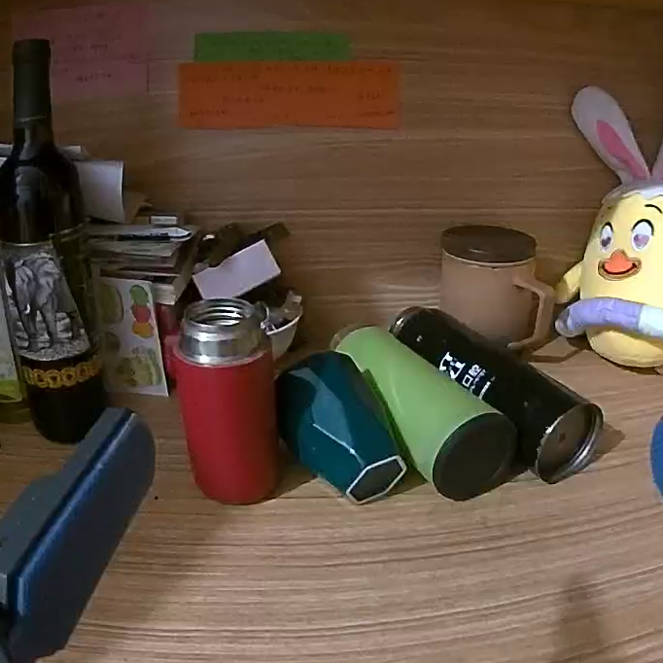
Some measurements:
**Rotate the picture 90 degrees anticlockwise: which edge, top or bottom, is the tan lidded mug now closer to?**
top

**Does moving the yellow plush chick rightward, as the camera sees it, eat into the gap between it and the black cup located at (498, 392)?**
no

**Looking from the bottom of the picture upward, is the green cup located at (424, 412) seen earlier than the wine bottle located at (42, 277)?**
yes

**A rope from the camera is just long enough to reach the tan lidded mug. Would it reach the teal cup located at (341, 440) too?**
yes

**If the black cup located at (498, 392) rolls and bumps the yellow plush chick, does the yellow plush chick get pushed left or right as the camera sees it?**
right

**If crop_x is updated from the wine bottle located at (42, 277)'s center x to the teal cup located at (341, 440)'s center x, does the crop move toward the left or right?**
right

